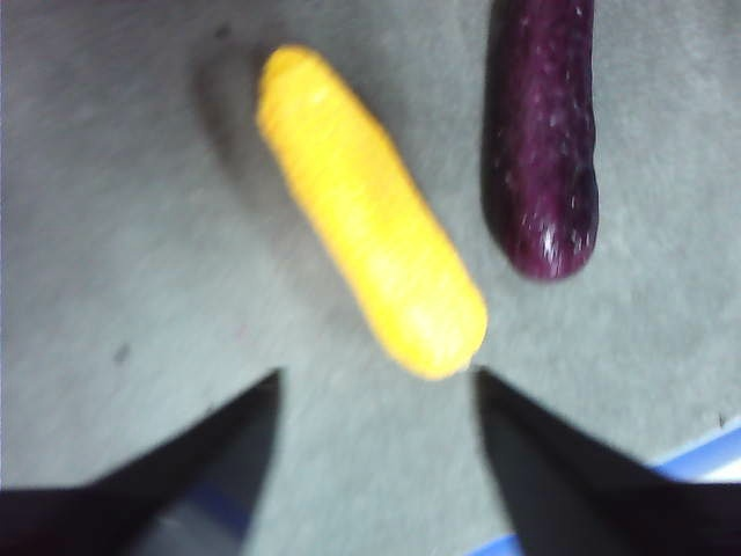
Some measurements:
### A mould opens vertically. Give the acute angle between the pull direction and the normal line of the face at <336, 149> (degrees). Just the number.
9

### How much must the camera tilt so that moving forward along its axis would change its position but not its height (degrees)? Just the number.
70

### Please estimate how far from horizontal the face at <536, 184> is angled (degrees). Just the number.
33

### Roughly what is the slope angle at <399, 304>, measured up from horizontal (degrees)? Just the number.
23

